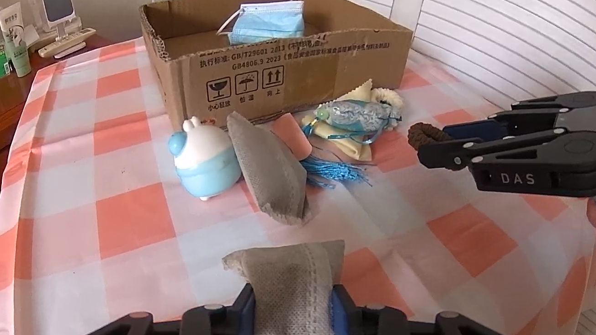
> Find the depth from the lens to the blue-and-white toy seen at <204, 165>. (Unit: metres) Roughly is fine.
~0.21 m
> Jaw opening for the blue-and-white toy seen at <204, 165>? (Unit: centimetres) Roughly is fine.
~4 cm
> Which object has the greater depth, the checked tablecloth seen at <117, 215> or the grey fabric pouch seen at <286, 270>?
the checked tablecloth
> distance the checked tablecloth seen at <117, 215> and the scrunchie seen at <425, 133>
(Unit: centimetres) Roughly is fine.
~24 cm
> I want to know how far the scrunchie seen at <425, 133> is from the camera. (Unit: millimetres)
~240 mm
